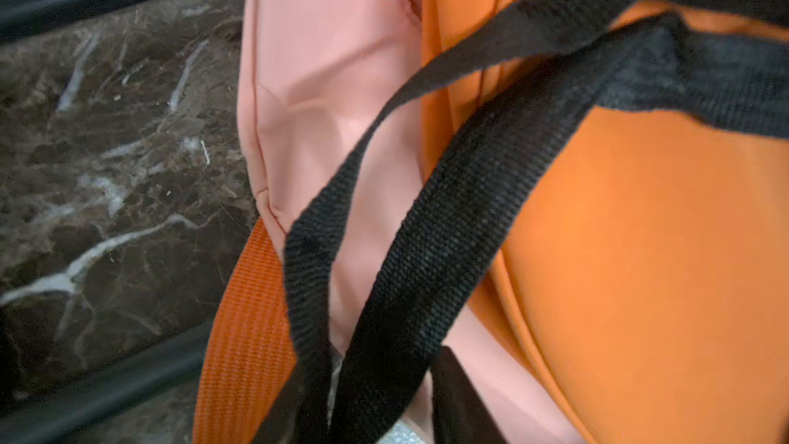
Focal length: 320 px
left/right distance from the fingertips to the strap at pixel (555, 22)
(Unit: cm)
Right by 4.6 centimetres.
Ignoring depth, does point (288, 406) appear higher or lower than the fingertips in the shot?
Lower.
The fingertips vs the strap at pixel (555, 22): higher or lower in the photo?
Lower.
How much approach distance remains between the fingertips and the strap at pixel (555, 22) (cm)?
2.9 centimetres.
